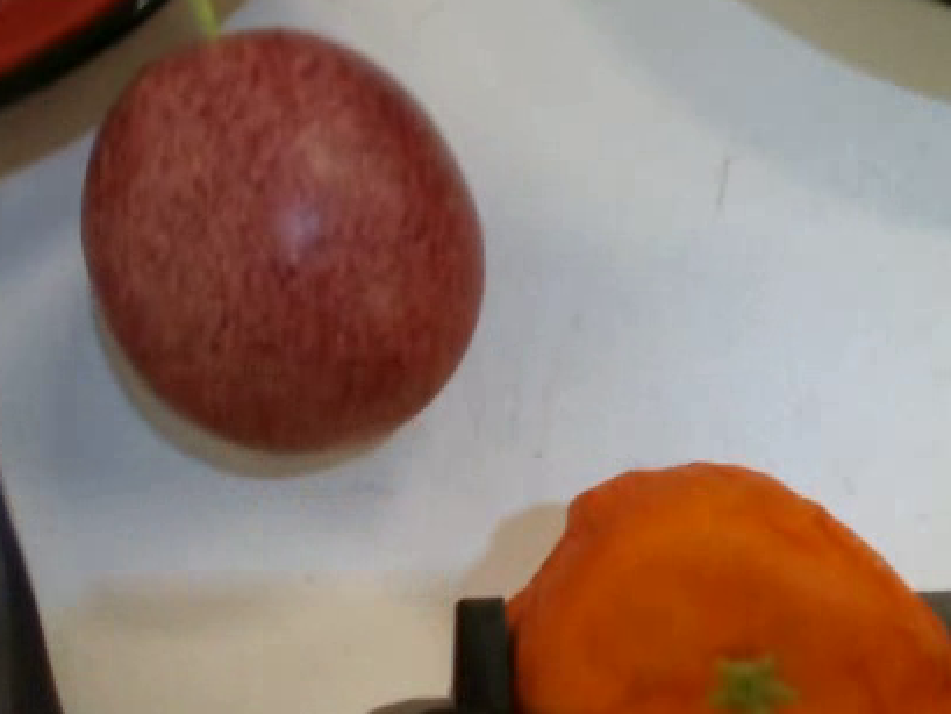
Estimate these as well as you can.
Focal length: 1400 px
<question>Let's figure out how wide the red apple seen at (287, 247) is. Measure in m. Leave out the unit.</question>
<answer>0.060</answer>
